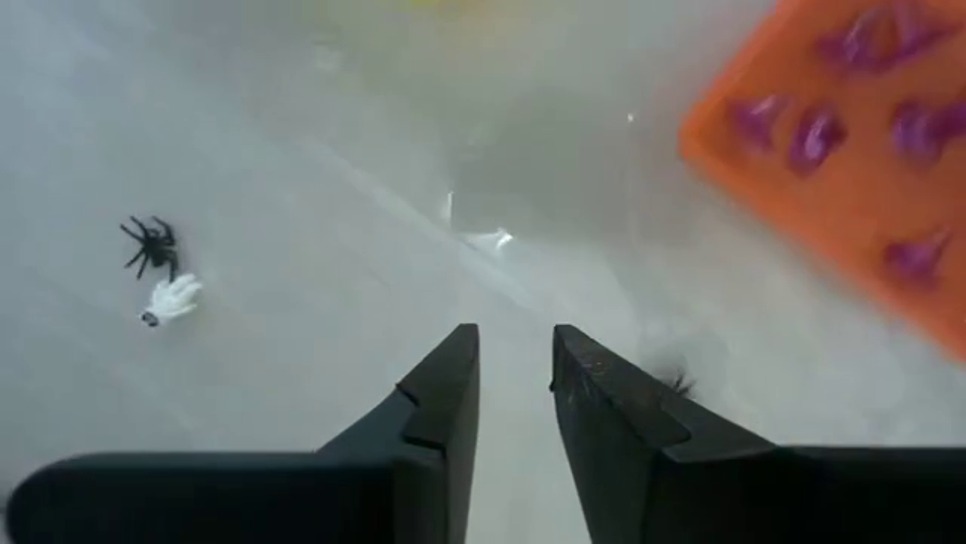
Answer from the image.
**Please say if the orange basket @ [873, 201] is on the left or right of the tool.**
right

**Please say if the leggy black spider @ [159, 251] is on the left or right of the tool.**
left

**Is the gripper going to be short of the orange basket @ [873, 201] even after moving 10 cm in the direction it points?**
no

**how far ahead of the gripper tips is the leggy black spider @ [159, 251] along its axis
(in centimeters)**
12.9 cm

